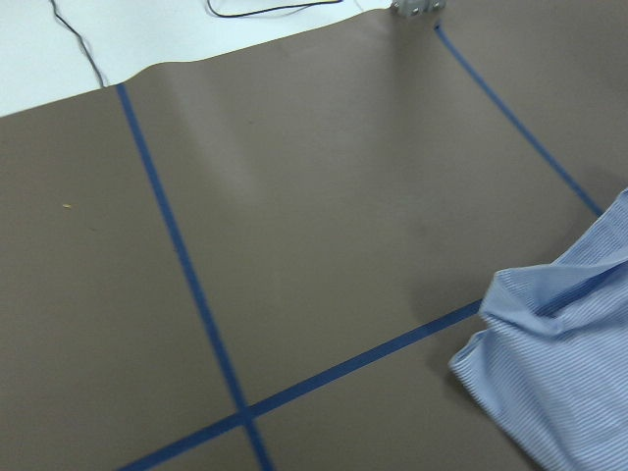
i need the depth for the point at (x=234, y=448)
(A) 0.207 m
(B) 0.071 m
(C) 0.121 m
(D) 0.354 m
D
What distance separates the point at (x=379, y=129) from the point at (x=135, y=361)?
(A) 0.223 m
(B) 0.341 m
B
How far does the point at (x=115, y=18) sit from the point at (x=350, y=80)?
(A) 0.457 m
(B) 0.259 m
A
Depth of the point at (x=379, y=129) from the viewer?
(A) 0.509 m
(B) 0.984 m
A
Measure how far the point at (x=234, y=448) and the point at (x=5, y=451) are from each other.
(A) 0.176 m
(B) 0.331 m
A
So how far away from us is the point at (x=5, y=451) in this picture?
(A) 0.765 m
(B) 0.349 m
(C) 1.678 m
B
Where along the depth axis is the point at (x=135, y=361), counting from the camera?
(A) 0.217 m
(B) 0.123 m
(C) 0.383 m
C
